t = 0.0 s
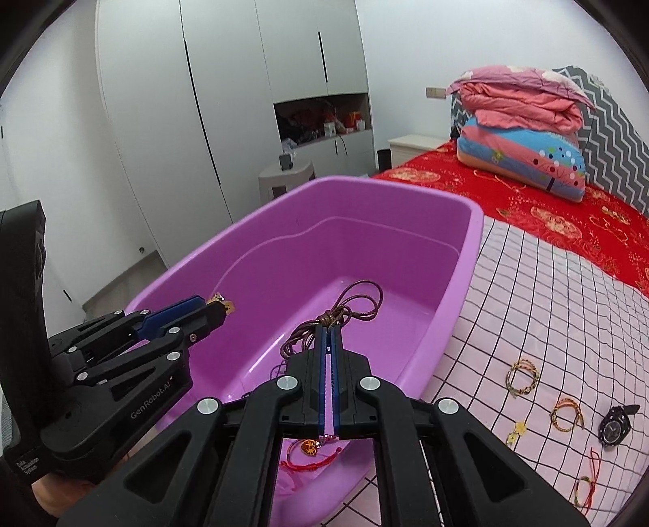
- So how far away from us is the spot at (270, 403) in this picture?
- The spot at (270, 403) sits about 0.07 metres away.
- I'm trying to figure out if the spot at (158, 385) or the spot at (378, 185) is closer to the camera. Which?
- Closer: the spot at (158, 385)
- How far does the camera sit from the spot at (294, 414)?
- It's about 0.07 metres away.
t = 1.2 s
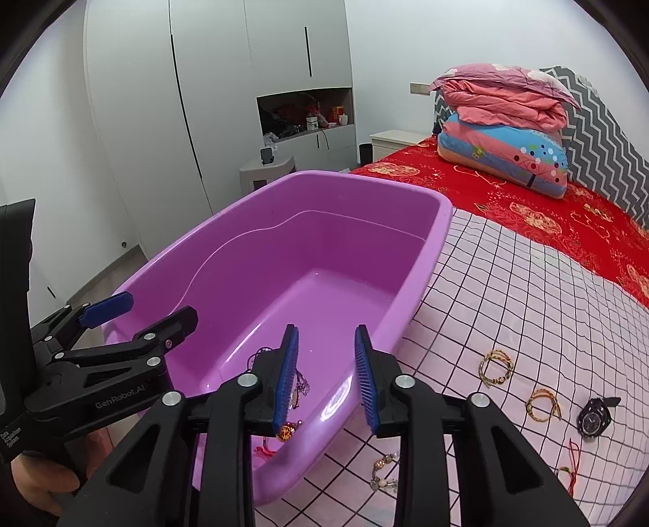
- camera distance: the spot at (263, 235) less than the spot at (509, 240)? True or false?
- true
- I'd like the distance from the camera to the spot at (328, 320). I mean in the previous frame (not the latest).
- 0.13 metres or so.
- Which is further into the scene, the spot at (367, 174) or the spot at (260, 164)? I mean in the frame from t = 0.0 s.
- The spot at (367, 174) is further away.
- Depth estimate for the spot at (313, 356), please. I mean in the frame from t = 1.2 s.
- Maybe 0.34 metres.
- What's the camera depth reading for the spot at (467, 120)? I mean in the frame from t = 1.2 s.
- 0.75 metres or so.
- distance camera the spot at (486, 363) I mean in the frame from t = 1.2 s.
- Close to 0.29 metres.
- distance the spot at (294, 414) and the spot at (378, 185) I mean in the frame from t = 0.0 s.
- It's about 0.32 metres.
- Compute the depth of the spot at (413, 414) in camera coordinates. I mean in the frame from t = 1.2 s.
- Estimated at 0.07 metres.
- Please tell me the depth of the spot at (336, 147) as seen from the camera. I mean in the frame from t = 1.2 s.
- It's 2.04 metres away.
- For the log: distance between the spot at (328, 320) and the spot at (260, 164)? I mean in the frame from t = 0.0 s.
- Roughly 1.64 metres in a straight line.
